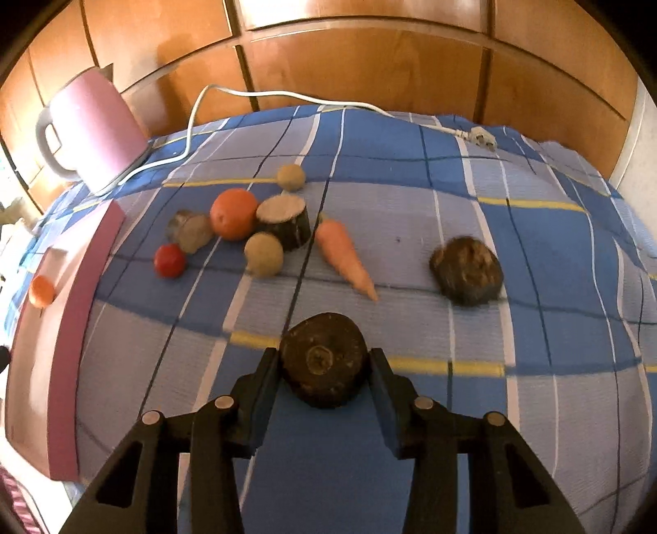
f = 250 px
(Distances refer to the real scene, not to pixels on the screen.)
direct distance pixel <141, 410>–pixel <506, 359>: 0.224 m.
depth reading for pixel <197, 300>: 0.158 m.
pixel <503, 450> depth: 0.048 m.
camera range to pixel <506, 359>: 0.115 m.
